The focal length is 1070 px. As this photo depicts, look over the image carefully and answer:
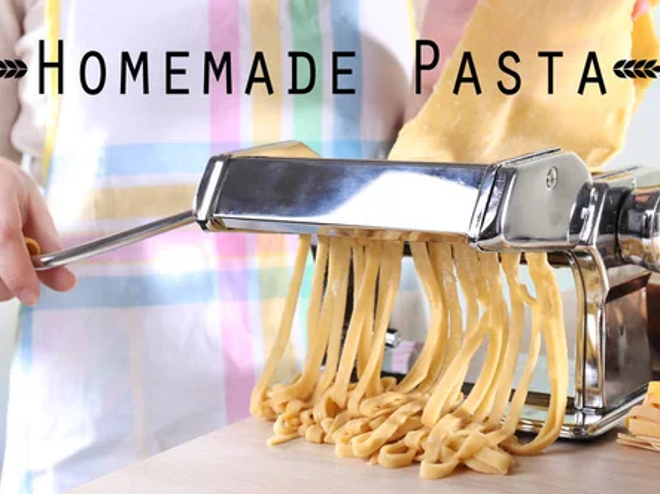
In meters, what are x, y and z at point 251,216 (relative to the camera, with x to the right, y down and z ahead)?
(-0.05, -0.02, 0.68)

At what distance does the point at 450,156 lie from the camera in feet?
2.82

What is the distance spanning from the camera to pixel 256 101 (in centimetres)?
105

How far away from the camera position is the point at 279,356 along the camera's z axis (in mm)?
787

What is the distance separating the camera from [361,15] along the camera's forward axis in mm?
1093

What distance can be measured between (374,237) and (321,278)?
0.38 feet

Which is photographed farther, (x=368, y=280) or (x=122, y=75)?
(x=122, y=75)

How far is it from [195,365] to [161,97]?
0.26 metres

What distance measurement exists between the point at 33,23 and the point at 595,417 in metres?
0.66

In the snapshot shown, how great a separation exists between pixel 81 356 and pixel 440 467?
47 cm

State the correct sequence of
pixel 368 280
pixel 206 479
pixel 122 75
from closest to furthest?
pixel 206 479
pixel 368 280
pixel 122 75

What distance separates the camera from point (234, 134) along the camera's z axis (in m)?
1.04

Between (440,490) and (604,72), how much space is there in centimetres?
36

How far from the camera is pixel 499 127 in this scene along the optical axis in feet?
2.81

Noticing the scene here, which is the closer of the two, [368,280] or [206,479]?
[206,479]

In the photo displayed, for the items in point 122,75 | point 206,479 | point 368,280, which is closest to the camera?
point 206,479

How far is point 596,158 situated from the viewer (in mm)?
819

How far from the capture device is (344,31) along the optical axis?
1.08 m

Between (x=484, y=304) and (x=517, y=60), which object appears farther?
(x=517, y=60)

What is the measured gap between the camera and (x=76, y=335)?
1.01m

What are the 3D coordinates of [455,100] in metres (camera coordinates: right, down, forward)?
(0.10, -0.12, 0.88)

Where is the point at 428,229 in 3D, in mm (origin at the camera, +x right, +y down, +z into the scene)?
(58, -10, 628)
